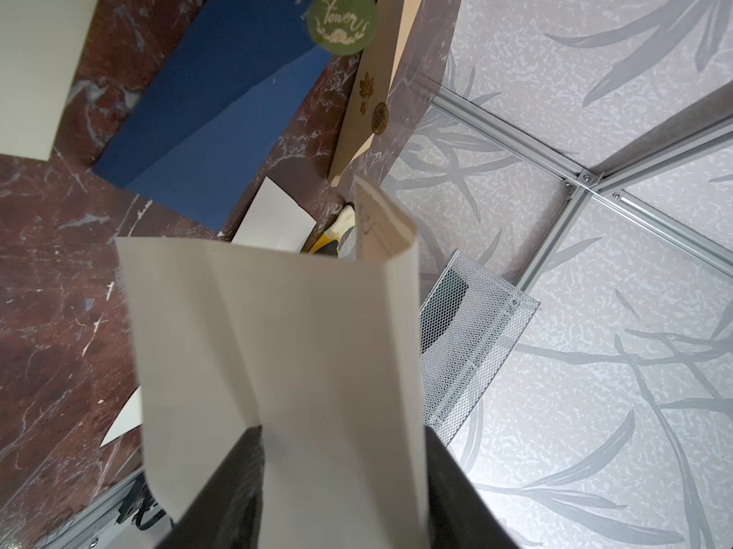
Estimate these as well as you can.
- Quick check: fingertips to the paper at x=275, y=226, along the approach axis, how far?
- 24.4 centimeters
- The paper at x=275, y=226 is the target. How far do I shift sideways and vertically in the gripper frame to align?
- 6.4 centimeters to the left, 2.9 centimeters down
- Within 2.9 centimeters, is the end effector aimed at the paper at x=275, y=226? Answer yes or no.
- no
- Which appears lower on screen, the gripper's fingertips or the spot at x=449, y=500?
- the spot at x=449, y=500
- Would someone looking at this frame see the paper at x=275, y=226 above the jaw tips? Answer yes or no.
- yes
